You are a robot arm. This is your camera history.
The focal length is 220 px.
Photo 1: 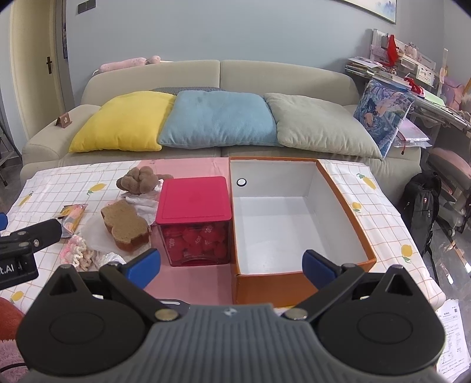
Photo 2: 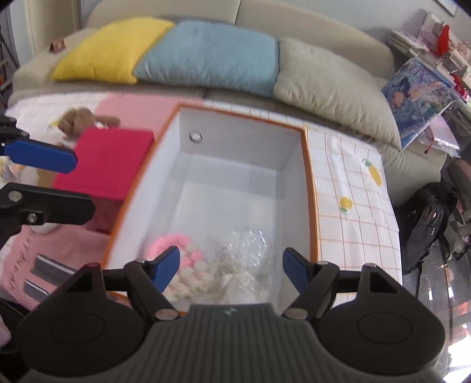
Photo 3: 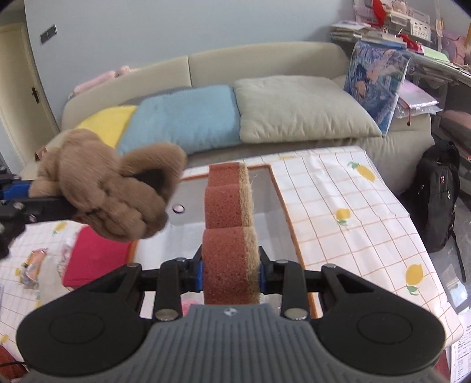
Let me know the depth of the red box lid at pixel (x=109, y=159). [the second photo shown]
~25.4cm

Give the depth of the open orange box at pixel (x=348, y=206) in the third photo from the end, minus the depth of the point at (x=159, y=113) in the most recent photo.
-33.1cm

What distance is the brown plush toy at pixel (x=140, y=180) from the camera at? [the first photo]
~45.1cm

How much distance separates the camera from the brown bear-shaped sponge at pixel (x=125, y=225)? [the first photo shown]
~41.1cm

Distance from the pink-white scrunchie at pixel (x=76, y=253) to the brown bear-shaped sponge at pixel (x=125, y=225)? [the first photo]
~12.2cm

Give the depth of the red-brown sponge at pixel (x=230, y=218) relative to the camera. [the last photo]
~13.0cm

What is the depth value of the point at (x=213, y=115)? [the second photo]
~35.3cm

